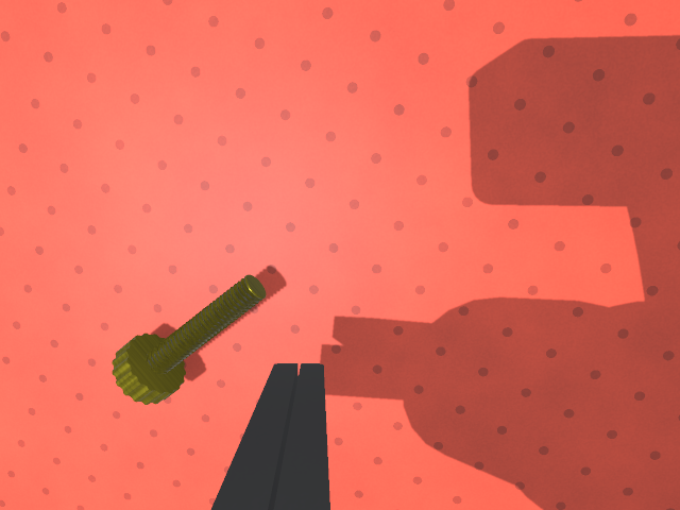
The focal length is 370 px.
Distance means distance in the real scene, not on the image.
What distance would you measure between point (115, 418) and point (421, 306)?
5.13 inches

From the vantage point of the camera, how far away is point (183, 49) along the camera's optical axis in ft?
0.40

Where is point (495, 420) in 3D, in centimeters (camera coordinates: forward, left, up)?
(13.3, -5.7, -6.0)

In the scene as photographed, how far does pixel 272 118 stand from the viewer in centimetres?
12.3

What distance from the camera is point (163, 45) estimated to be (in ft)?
0.40

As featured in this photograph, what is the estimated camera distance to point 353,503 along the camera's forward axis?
145mm

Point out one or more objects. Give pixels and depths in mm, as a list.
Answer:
- bolt [155,364]: 125 mm

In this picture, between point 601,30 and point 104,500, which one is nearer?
point 601,30

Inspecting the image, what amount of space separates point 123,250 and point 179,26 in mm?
80

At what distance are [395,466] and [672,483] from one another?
98mm

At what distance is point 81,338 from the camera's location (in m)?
0.14

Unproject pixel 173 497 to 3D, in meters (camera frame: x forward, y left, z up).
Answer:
(0.153, 0.069, -0.101)

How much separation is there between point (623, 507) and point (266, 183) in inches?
6.86

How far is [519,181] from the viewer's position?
11.9 centimetres

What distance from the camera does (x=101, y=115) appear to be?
12.9cm

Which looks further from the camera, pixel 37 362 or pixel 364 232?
pixel 37 362

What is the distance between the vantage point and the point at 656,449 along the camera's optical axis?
130 millimetres
